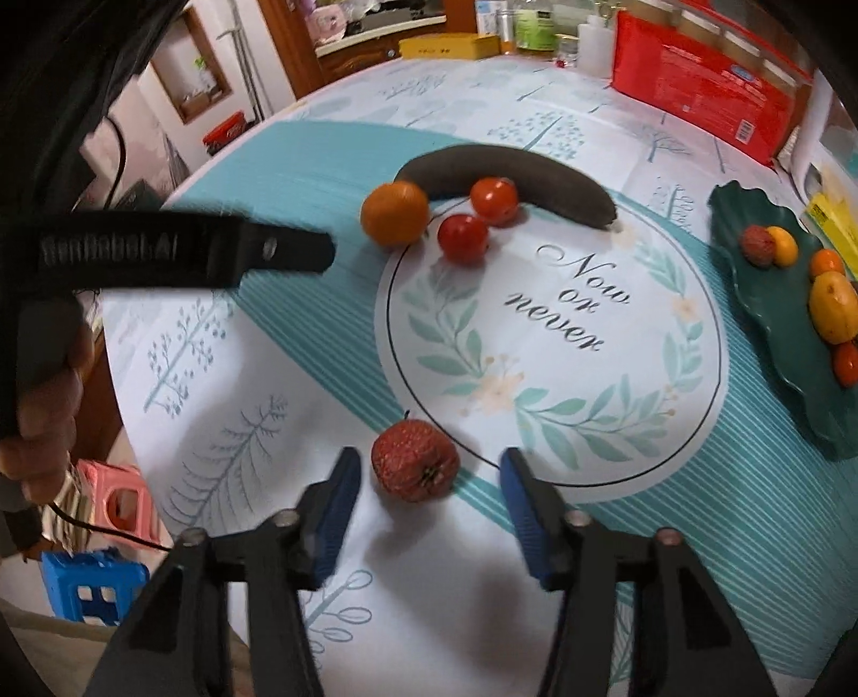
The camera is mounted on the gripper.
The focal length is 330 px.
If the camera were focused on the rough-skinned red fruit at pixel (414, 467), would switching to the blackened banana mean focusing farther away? yes
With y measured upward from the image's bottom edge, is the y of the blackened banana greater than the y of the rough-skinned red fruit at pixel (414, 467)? yes
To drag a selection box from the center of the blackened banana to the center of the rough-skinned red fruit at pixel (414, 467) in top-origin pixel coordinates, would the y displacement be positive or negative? positive
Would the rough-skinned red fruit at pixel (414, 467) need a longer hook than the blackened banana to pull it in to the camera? no
